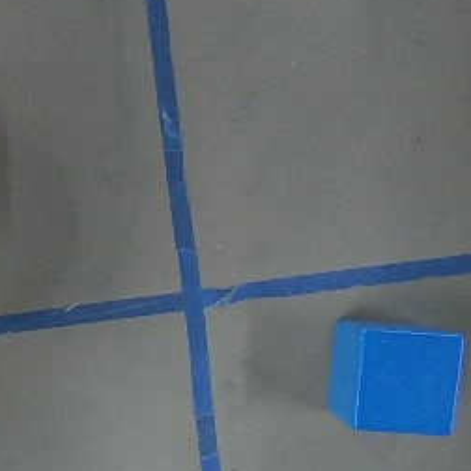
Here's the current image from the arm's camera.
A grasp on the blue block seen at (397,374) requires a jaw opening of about 62 mm.
